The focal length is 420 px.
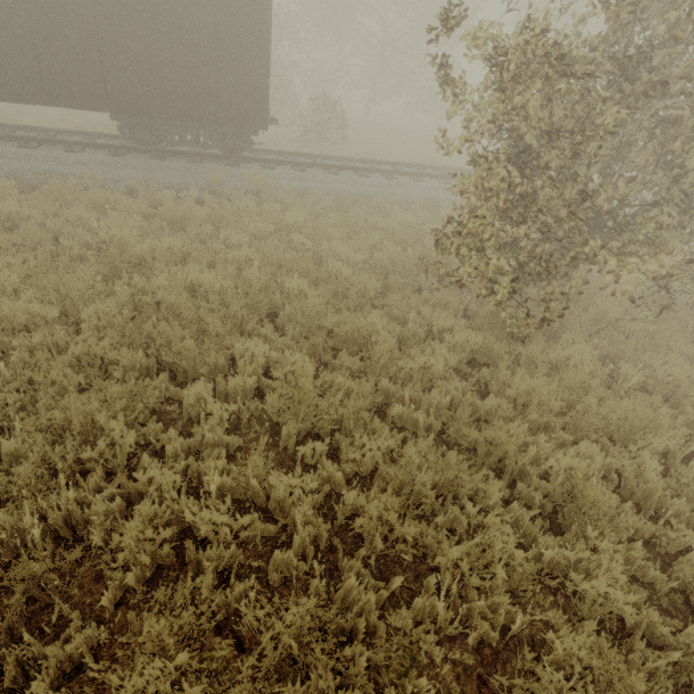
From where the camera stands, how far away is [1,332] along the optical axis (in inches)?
218

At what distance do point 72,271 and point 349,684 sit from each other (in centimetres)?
679

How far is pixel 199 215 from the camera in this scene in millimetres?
9339

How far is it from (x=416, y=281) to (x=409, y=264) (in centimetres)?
41

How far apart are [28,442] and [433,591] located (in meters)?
3.76

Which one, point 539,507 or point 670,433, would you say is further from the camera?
point 670,433

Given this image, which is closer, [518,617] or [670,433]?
[518,617]

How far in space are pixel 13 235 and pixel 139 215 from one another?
2.71m

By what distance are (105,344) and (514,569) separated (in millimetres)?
4922

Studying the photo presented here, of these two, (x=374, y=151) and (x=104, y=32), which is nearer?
(x=104, y=32)

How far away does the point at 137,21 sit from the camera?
32.3 ft

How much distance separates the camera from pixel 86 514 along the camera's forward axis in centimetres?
350

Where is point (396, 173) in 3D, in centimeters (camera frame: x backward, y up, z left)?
(-1464, 603, -170)

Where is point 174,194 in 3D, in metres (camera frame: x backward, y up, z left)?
(-10.31, 3.72, 4.20)

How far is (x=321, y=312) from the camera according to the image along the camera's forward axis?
6.46 meters

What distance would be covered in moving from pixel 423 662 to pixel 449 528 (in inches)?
47.0

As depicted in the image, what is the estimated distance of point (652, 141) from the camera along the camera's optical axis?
19.3ft

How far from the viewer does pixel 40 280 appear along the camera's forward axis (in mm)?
6221

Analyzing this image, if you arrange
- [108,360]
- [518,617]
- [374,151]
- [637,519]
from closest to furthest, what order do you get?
[518,617], [637,519], [108,360], [374,151]

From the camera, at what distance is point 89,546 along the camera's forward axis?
3541mm

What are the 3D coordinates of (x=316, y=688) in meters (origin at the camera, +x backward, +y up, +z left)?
(-2.77, -2.20, 0.20)

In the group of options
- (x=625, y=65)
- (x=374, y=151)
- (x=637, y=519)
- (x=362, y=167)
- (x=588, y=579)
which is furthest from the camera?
(x=374, y=151)
